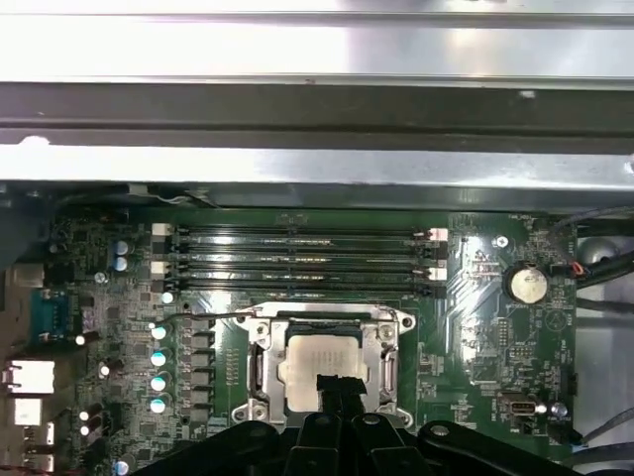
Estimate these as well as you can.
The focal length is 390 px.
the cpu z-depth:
21.8 centimeters
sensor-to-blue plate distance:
Can't see any blue plate
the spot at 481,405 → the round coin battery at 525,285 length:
7.4 centimeters
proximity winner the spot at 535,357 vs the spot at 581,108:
The spot at 581,108
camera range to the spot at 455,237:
22.5 centimeters
